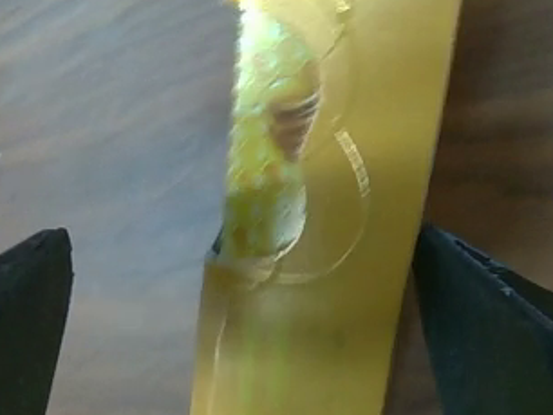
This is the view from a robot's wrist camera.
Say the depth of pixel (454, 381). Roughly 12.6cm.
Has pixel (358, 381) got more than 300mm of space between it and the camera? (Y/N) N
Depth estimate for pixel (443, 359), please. That's 13.2cm.
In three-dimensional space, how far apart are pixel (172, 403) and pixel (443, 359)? Estimated: 10.9cm.
